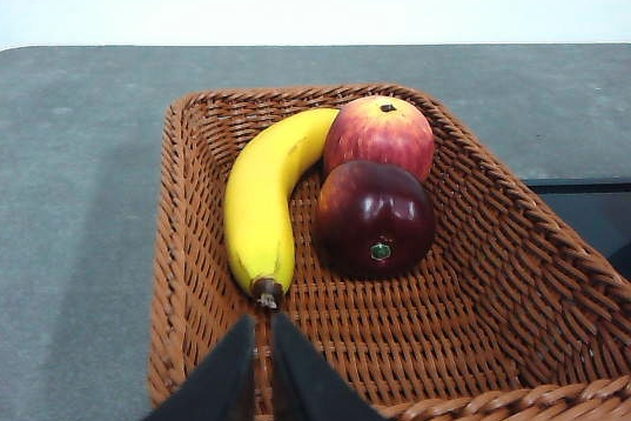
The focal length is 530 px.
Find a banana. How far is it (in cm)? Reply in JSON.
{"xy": [260, 201], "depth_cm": 29.1}
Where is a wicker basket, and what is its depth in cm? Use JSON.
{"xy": [186, 272], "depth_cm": 23.8}
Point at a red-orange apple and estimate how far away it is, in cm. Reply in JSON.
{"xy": [378, 134], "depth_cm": 31.9}
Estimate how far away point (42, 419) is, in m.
0.233
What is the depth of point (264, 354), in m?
0.250
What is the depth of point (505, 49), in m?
0.709
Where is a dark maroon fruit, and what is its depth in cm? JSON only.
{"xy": [374, 215], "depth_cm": 27.2}
